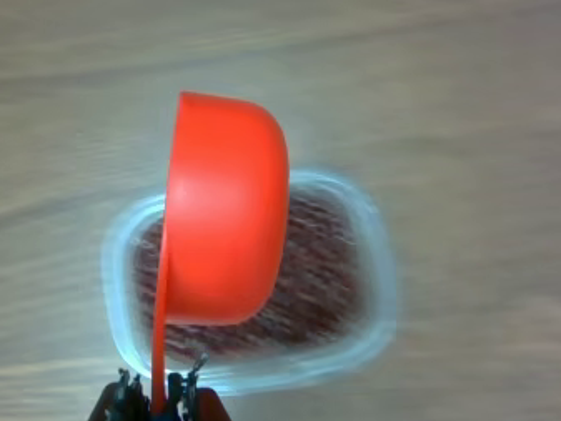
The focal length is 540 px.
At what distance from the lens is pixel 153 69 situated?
39.3 cm

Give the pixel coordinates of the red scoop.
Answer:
(230, 205)

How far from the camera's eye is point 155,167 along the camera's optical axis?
38.4 centimetres

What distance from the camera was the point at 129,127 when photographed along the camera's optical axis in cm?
38.6

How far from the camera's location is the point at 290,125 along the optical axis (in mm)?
394

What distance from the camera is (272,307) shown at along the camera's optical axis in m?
0.346

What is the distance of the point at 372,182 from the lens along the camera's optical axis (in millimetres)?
393

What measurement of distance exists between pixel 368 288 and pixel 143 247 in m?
0.141

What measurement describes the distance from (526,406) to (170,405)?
36.2 centimetres

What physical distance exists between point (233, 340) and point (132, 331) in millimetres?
66

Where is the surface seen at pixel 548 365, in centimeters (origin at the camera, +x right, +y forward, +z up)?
(17.1, 38.7, -10.1)

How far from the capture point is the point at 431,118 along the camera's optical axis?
40.2 cm

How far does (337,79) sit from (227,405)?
0.242 meters

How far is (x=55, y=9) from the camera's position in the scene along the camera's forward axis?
0.393m

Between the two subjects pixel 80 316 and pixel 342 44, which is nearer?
pixel 80 316

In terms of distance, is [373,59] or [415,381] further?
[373,59]

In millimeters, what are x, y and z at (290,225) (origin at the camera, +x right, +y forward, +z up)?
(5, 351, -10)

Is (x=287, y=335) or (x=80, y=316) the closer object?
(x=287, y=335)
